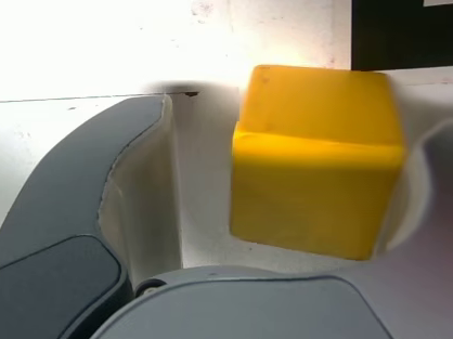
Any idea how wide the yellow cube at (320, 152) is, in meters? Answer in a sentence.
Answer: The real width of the yellow cube at (320, 152) is roughly 0.038 m.
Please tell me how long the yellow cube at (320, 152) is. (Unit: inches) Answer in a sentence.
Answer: Lengthwise, the yellow cube at (320, 152) comes in at around 2.1 in.
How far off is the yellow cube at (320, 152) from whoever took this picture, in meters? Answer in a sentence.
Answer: The distance between the lens and the yellow cube at (320, 152) is 0.100 m.
